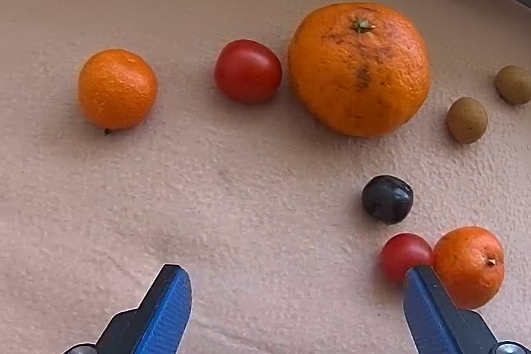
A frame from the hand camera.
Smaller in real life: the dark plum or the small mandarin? dark plum
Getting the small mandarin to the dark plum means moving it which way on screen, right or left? right
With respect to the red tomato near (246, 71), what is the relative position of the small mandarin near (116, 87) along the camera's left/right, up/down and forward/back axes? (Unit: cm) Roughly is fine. left: 5, down: 1 and back: 3
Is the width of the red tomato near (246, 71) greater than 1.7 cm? yep
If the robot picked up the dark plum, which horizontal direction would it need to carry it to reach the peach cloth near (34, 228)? left
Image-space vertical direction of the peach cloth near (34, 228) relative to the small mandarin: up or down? down
